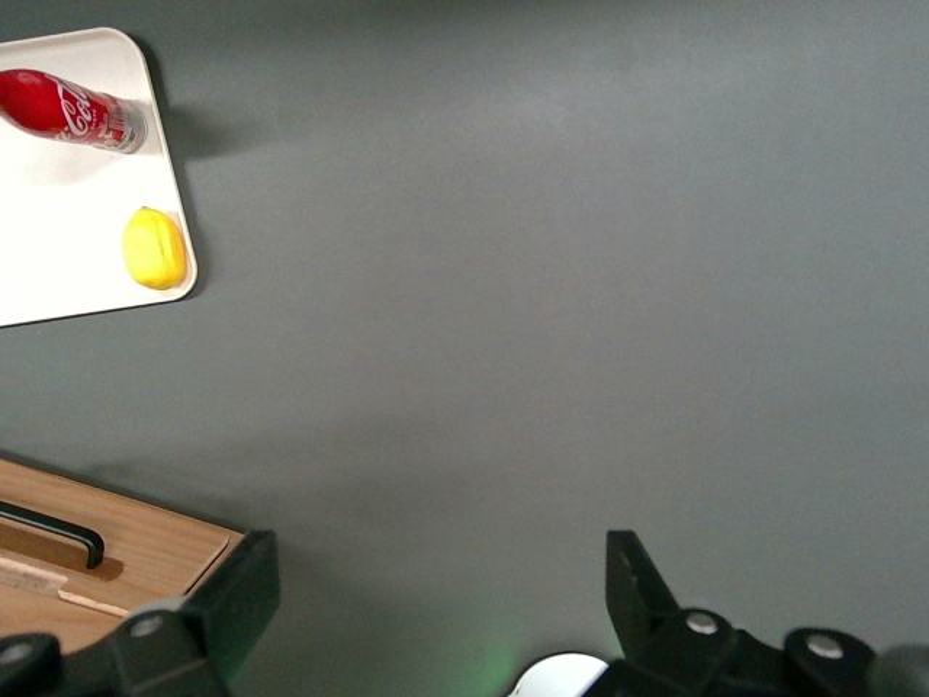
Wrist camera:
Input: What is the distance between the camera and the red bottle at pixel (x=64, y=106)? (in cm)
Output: Approximately 46.0 cm.
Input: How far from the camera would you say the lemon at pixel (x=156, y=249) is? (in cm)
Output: Approximately 55.7 cm.
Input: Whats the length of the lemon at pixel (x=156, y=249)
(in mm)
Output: Approximately 80 mm.
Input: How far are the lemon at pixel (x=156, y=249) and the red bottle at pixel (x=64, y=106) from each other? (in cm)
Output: Approximately 14.2 cm.
